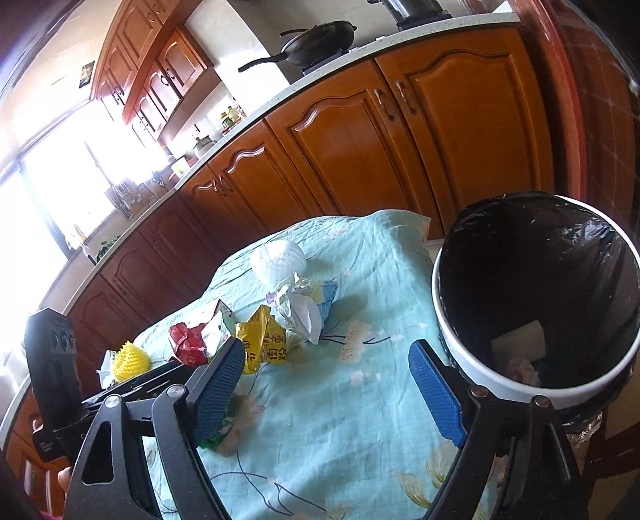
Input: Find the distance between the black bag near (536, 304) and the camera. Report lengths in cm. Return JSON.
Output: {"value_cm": 21.9}
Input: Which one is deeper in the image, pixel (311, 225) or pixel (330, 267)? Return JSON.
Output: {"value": "pixel (311, 225)"}
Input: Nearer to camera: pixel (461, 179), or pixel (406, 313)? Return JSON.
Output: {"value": "pixel (406, 313)"}
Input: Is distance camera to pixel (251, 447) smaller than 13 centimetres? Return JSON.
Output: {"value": false}
